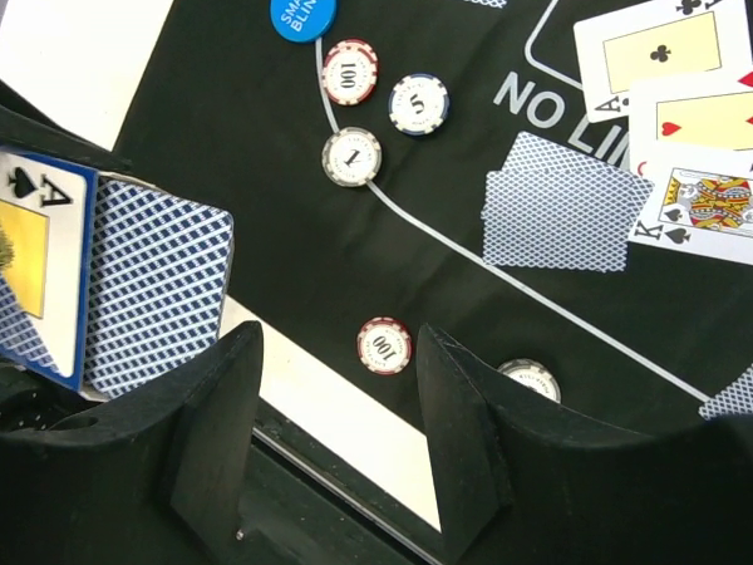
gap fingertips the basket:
not visible
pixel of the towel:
not in frame
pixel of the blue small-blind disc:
<303, 4>
